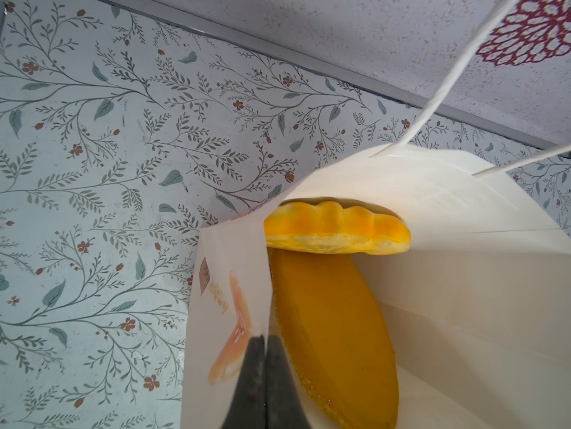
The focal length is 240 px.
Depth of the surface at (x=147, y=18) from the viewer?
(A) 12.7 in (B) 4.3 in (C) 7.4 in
(A) 12.7 in

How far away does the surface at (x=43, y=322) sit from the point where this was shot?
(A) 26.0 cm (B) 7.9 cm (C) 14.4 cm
(A) 26.0 cm

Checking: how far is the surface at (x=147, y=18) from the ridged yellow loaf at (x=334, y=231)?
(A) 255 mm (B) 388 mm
(B) 388 mm

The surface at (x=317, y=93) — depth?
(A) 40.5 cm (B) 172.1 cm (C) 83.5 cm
(A) 40.5 cm

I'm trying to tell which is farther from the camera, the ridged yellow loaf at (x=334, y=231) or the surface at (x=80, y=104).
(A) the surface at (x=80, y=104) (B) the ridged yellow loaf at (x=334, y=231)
(A) the surface at (x=80, y=104)

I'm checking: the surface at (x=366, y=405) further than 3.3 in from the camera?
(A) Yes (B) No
(A) Yes

